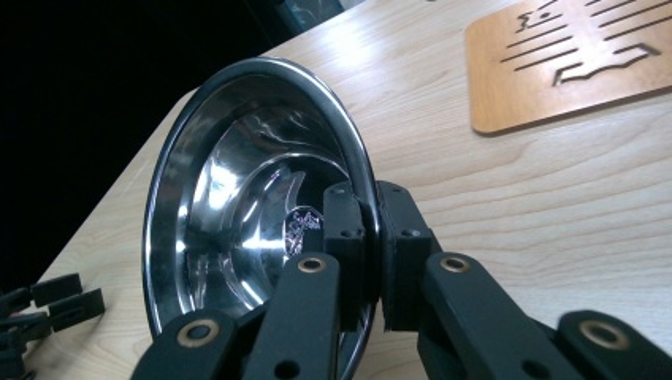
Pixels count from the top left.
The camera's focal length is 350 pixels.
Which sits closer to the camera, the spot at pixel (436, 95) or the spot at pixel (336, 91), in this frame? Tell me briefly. The spot at pixel (436, 95), by the look of it.
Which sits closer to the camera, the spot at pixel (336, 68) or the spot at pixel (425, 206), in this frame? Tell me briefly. The spot at pixel (425, 206), by the look of it.
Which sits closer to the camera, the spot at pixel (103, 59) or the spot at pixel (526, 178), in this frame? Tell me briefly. The spot at pixel (526, 178), by the look of it.
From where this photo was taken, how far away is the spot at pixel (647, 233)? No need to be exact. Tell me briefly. That's 13 cm.
